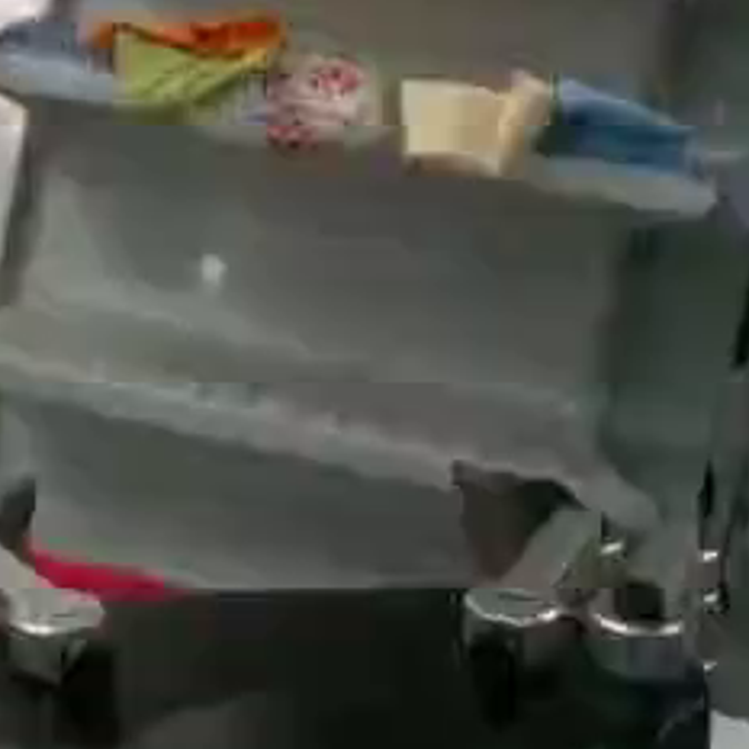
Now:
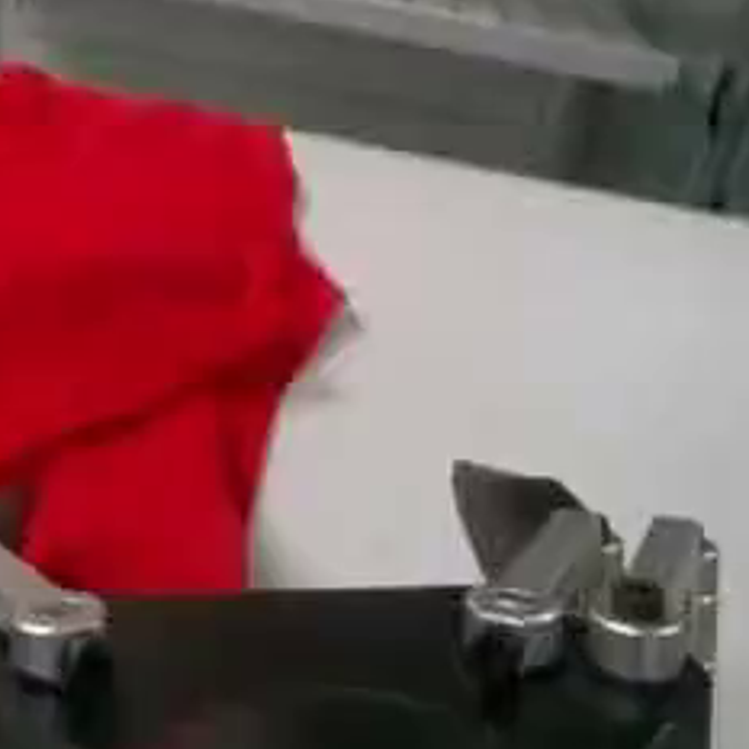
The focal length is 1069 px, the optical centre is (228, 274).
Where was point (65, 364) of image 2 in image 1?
out of view
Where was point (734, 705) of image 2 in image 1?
out of view
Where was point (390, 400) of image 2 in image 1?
out of view
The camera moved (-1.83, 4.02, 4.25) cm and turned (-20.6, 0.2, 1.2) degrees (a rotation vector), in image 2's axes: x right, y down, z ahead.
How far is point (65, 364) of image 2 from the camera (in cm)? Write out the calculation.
In image 1: out of view, so can't triangulate
Depth by eye: about 32.2 cm
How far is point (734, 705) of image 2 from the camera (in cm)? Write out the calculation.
In image 1: out of view, so can't triangulate
Depth by eye: about 24.6 cm
